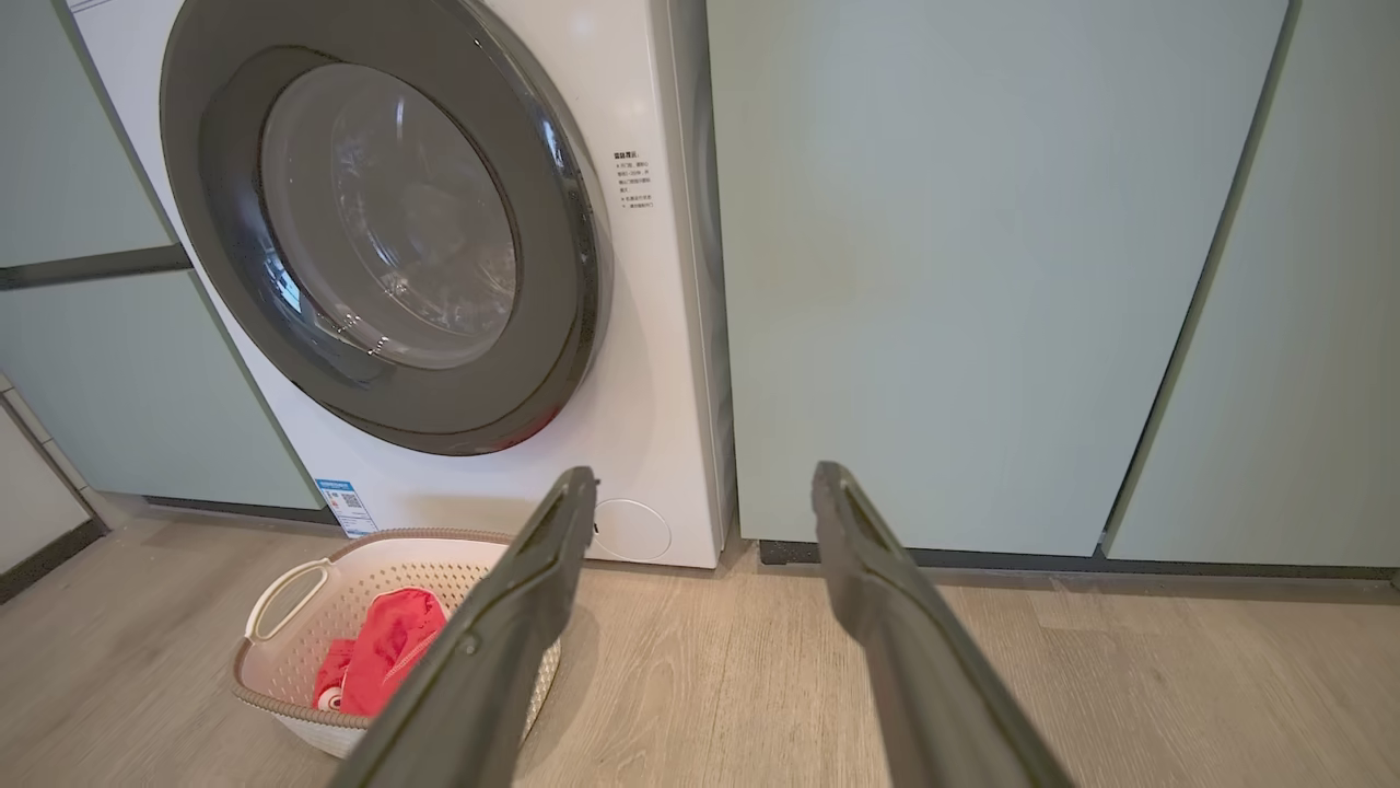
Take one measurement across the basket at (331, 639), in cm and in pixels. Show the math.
Physical size ≈ 22.9 cm
Edge pixels: (273, 715), (416, 530)
Apparent size = √((416 - 273)² + (715 - 530)²) = 234 px
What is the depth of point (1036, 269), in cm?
45.6
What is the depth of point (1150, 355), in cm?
47.6
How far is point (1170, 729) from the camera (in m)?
0.503
